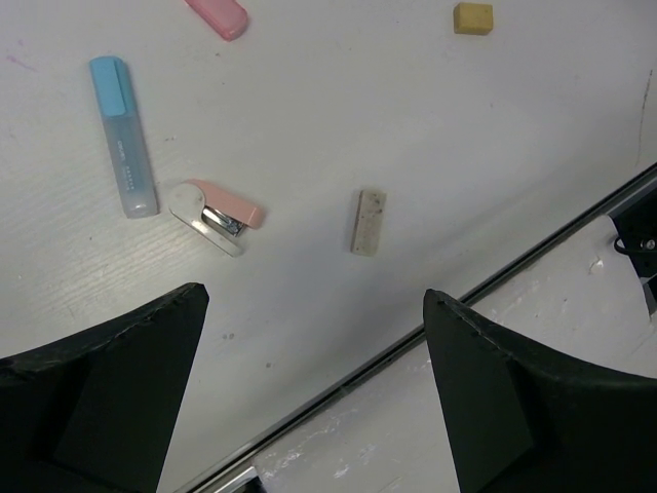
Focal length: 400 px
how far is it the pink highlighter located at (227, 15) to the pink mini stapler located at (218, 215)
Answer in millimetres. 153 millimetres
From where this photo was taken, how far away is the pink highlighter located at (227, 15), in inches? 12.0 inches
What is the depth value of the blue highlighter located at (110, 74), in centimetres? 28.3 centimetres
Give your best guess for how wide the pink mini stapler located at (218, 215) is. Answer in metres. 0.036 metres
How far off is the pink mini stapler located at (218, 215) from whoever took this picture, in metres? 0.297 metres
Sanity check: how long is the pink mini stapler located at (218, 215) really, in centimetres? 5.5 centimetres
